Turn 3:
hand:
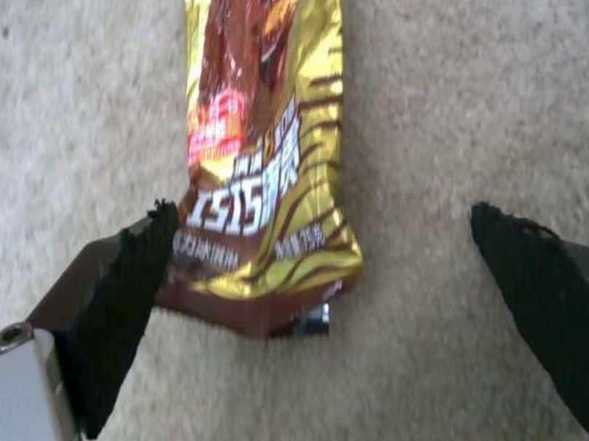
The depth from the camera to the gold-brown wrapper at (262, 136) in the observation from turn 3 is 14.3 centimetres.
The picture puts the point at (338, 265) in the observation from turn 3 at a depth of 11.2 centimetres.
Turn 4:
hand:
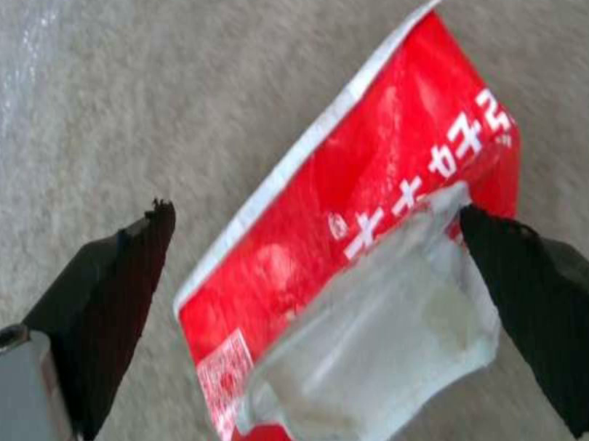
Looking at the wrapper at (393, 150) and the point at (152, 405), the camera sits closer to the wrapper at (393, 150).
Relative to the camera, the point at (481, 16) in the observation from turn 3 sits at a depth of 13.1 centimetres.
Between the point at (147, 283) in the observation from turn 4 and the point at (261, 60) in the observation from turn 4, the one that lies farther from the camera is the point at (261, 60) in the observation from turn 4.
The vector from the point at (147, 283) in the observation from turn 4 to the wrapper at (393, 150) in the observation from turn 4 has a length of 9.6 centimetres.
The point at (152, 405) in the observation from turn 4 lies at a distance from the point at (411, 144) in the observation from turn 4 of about 18.2 centimetres.
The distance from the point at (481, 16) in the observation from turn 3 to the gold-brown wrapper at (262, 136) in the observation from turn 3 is 8.9 centimetres.
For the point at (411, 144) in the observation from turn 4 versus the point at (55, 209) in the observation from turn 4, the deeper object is the point at (55, 209) in the observation from turn 4.
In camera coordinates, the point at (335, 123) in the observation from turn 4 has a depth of 14.7 centimetres.
